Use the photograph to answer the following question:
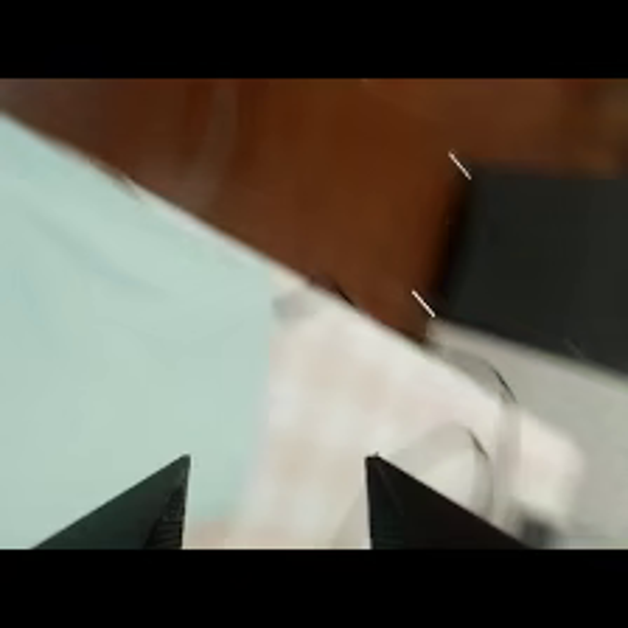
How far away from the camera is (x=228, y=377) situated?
441 millimetres

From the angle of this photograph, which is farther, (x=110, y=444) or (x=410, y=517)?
(x=110, y=444)

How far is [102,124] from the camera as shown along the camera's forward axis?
34.3 centimetres

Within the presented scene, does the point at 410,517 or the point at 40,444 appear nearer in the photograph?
the point at 410,517

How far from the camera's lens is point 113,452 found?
15.12 inches

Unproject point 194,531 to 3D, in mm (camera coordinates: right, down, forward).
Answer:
(-54, 126, 447)

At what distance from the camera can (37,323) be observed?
0.333 m

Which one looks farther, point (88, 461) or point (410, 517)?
point (88, 461)

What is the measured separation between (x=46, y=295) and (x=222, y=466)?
184 mm

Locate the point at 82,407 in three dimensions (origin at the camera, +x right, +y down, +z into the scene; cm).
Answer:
(-10.7, 3.3, 36.2)

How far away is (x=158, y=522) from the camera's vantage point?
6.10 inches

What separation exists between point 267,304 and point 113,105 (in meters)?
0.169

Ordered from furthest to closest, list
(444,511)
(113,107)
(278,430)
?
(278,430) > (113,107) > (444,511)

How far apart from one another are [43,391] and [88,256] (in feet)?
0.249

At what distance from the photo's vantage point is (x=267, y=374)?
18.49 inches

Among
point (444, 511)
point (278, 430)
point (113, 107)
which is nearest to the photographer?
point (444, 511)

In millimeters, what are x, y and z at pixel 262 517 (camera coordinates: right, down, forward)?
(-8, 129, 497)

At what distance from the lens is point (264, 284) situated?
1.475ft

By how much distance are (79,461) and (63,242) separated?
4.90 inches

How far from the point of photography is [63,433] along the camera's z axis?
0.357 meters

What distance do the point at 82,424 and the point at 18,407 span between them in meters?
0.040

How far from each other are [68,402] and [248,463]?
16.1cm

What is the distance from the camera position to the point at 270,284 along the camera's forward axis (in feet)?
1.487
